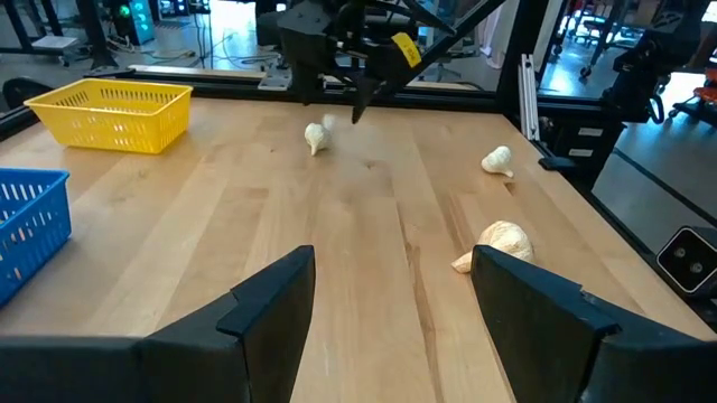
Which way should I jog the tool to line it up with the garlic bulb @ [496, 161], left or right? Right.
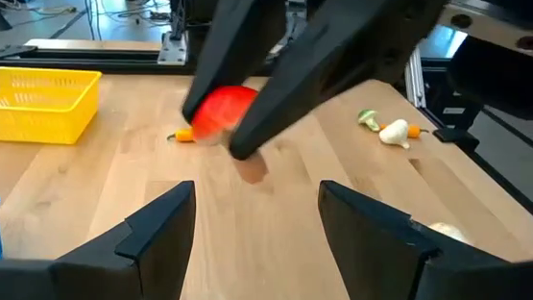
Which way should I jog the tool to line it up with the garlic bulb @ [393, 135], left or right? Right.
